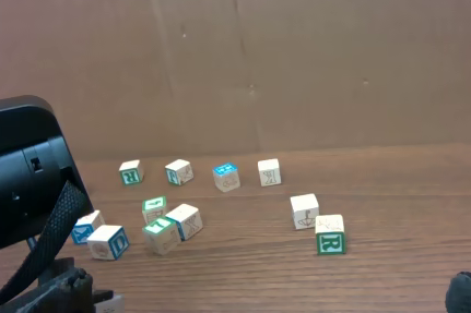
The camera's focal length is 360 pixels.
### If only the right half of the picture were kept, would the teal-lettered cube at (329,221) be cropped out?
No

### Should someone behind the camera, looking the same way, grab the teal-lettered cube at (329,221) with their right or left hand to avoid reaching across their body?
Right

